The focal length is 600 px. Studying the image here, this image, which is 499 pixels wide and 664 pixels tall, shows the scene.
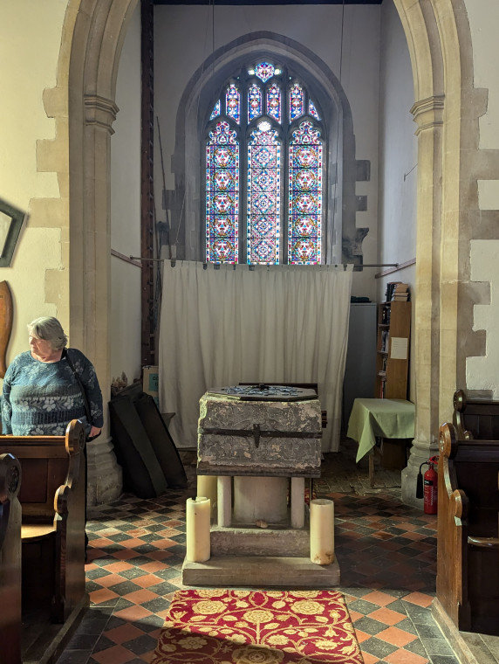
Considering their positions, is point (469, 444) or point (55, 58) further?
point (55, 58)

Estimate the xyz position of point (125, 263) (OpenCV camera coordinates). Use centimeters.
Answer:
(-131, -72, 637)

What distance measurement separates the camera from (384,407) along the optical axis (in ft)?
19.3

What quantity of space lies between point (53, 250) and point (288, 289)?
10.5 ft

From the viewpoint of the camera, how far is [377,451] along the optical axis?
676cm

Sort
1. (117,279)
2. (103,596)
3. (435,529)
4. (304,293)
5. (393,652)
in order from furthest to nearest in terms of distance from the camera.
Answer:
(304,293) → (117,279) → (435,529) → (103,596) → (393,652)

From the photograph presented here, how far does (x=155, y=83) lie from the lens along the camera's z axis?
8523mm

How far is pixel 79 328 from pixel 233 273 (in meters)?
2.76

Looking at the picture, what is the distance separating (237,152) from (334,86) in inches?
65.4

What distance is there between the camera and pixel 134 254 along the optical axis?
699cm

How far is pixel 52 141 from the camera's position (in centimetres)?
466

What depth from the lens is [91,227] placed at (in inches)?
190

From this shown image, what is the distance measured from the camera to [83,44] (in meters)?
4.72

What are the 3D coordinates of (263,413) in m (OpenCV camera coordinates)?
(0.08, 0.50, 3.67)

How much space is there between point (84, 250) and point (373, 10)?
241 inches

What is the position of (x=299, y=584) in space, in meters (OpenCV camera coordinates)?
(0.29, 1.45, 3.46)

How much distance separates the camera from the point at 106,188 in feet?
16.1

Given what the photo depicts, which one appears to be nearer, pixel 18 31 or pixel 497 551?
pixel 497 551

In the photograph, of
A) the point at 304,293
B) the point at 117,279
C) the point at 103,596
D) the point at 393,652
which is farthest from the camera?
the point at 304,293

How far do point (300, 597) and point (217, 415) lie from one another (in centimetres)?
112

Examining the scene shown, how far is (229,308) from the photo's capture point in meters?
7.20

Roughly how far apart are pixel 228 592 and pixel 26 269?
2836mm

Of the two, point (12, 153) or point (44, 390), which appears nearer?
point (44, 390)
